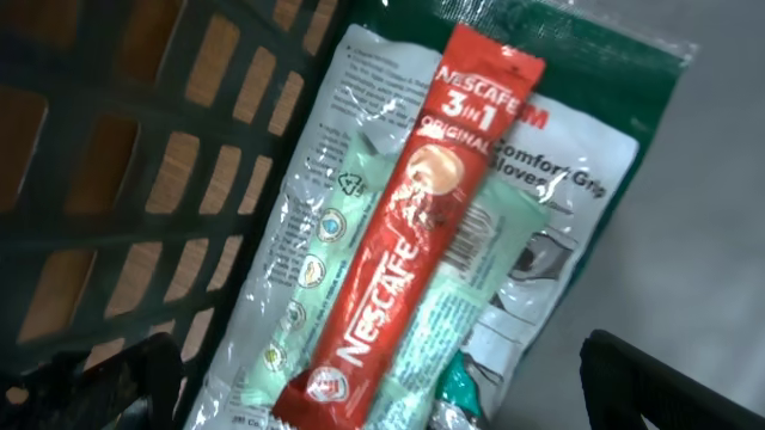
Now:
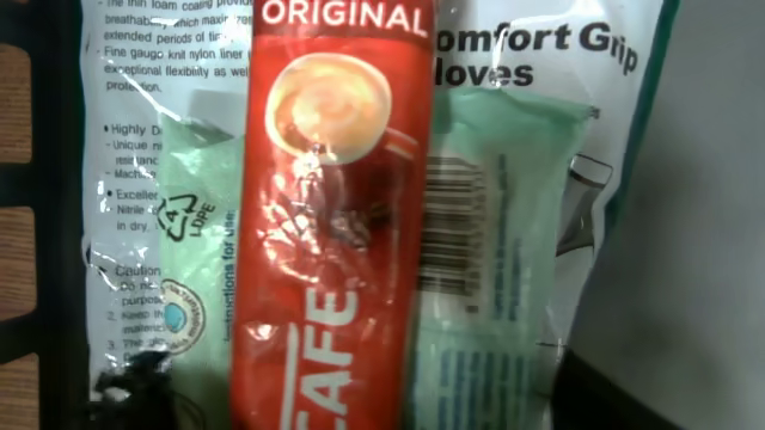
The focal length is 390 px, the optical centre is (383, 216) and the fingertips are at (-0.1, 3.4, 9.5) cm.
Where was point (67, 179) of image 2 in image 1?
[291, 145]
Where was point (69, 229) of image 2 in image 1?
[281, 171]
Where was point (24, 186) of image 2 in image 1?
[275, 147]
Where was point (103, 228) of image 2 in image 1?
[297, 175]
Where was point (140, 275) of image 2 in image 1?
[304, 206]
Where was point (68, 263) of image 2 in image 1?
[274, 189]
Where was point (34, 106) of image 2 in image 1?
[294, 107]
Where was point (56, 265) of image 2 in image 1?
[268, 192]
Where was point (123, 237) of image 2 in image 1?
[306, 183]
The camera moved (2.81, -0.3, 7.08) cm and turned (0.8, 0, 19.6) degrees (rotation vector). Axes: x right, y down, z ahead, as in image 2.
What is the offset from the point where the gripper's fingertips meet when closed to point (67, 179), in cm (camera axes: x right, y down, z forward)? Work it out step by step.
In image 1: (291, 145)
Lens distortion: small
Corrected for the turn = (291, 145) rotated by (-0.8, 0, -19.6) degrees = (274, 185)
Shift in x = 274 - 67 = 207 px
Pixels from centre = 274 - 383 = -109 px
Depth = (focal length · move right - pixels from centre · move ahead) / shift = (390 · 2.81 - (-109) · 7.08) / 207 = (1095.9 - (-771.72)) / 207 = 1867.62 / 207 = 9.0 cm
Right of the camera = (x - centre x) · depth / focal length = (67 - 383) · 9.0 / 390 = -7.3 cm
Down from the camera = (y - centre y) · depth / focal length = (179 - 216) · 9.0 / 390 = -0.9 cm
From the fingertips = (right, down, depth) - fingertips = (-7.3, -0.9, 9.0) - (-0.1, 3.4, 9.5) = (-7.2, -4.3, -0.5) cm
Would the fingertips close on that exact spot? no
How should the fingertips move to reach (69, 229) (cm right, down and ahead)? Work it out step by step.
In image 1: (281, 171)
Lens distortion: small
Corrected for the turn = (281, 171) rotated by (-0.8, 0, -19.6) degrees = (273, 213)
Shift in x = 273 - 69 = 204 px
Pixels from centre = 273 - 383 = -110 px
Depth = (focal length · move right - pixels from centre · move ahead) / shift = (390 · 2.81 - (-110) · 7.08) / 204 = (1095.9 - (-778.8)) / 204 = 1874.7 / 204 = 9.2 cm
Right of the camera = (x - centre x) · depth / focal length = (69 - 383) · 9.2 / 390 = -7.4 cm
Down from the camera = (y - centre y) · depth / focal length = (229 - 216) · 9.2 / 390 = 0.3 cm
From the fingertips = (right, down, depth) - fingertips = (-7.4, 0.3, 9.2) - (-0.1, 3.4, 9.5) = (-7.3, -3.1, -0.3) cm
Would the fingertips close on that exact spot? no
